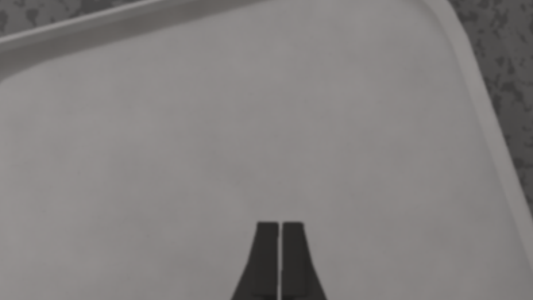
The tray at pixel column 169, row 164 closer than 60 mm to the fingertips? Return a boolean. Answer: false
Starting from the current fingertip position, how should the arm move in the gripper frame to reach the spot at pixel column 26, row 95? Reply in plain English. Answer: For the tool tip to get to the spot at pixel column 26, row 95, move it 129 mm left, 3 mm up and 125 mm forward.
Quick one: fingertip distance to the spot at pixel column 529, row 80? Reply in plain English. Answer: Distance from the claw tips to the spot at pixel column 529, row 80 is estimated at 236 mm.
